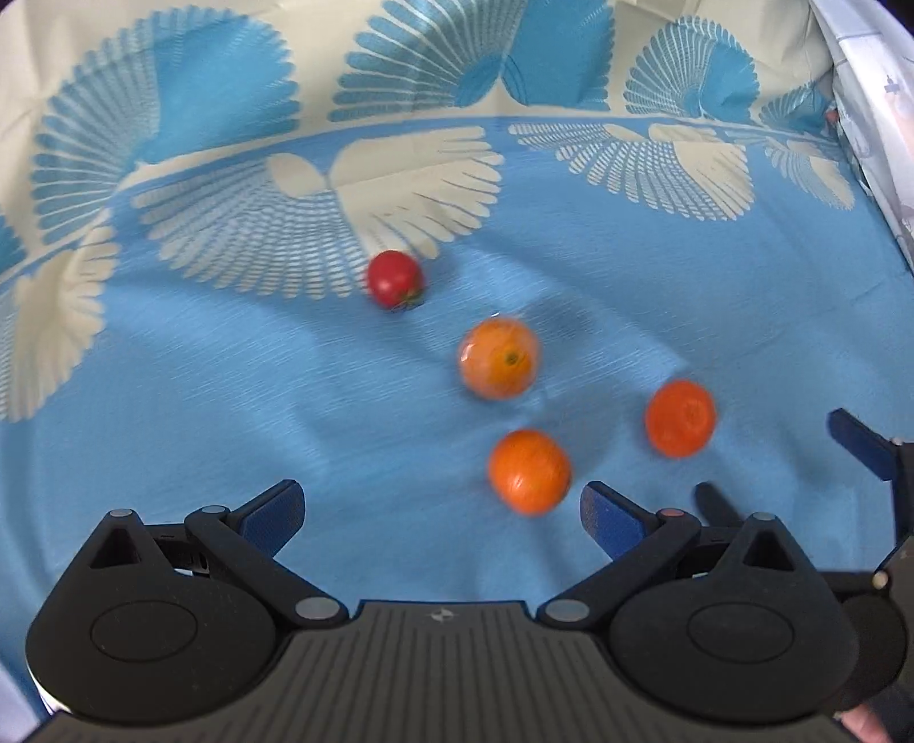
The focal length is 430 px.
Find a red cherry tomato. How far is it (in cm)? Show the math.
Position in the image: (395, 279)
Edge pixels: (366, 281), (423, 277)
Apparent size = sqrt((423 - 366)^2 + (281 - 277)^2) = 57 px
True size ≈ 2.9 cm
Depth = focal length * true size / apparent size = 430 * 2.9 / 57 = 21.9 cm
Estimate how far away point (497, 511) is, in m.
0.177
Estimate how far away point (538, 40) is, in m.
0.245
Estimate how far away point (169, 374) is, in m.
0.200
